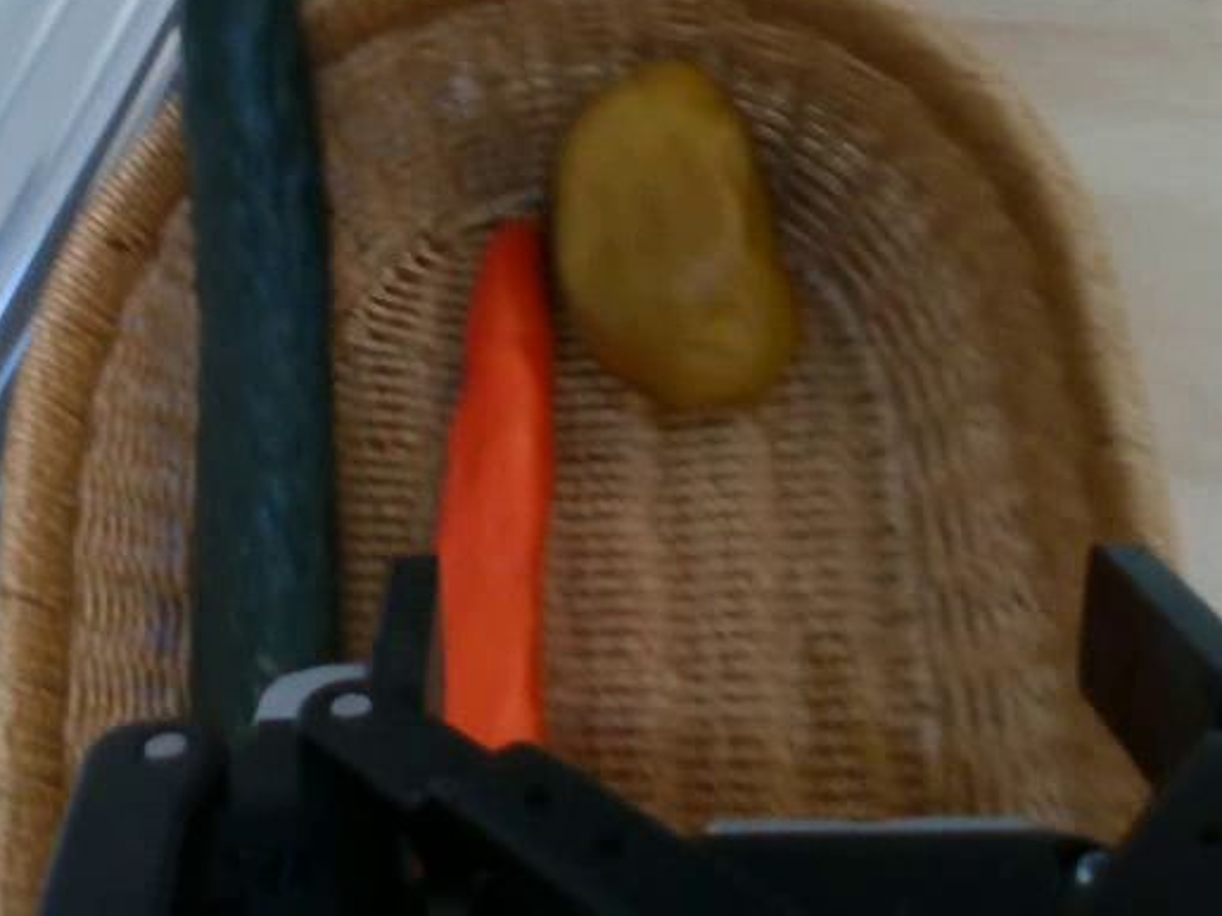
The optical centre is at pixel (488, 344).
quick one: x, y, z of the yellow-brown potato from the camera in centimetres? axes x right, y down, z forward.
4.3, -2.0, 34.4
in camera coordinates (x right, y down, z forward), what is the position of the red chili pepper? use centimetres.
0.3, 3.5, 36.1
